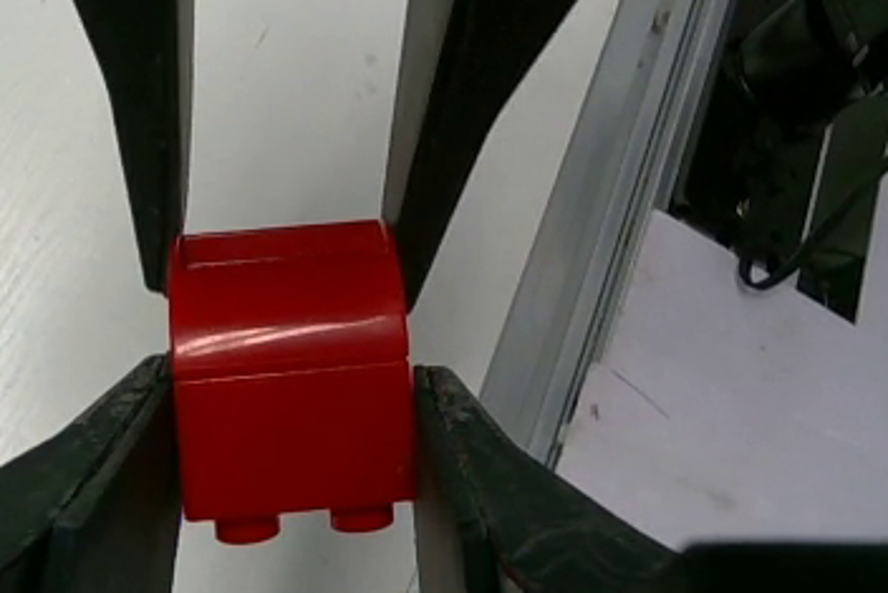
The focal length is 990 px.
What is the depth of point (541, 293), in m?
0.46
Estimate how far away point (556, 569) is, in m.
0.07
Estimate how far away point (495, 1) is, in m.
0.12
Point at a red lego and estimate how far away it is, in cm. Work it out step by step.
Pixel: (291, 367)
Endpoints: (281, 230), (301, 510)
Apparent span = √((301 - 281)² + (510 - 230)²) = 281 px
Actual span ≈ 3.9 cm
Distance from the camera = focal length · actual span / apparent span = 990 · 3.9 / 281 = 13.7 cm
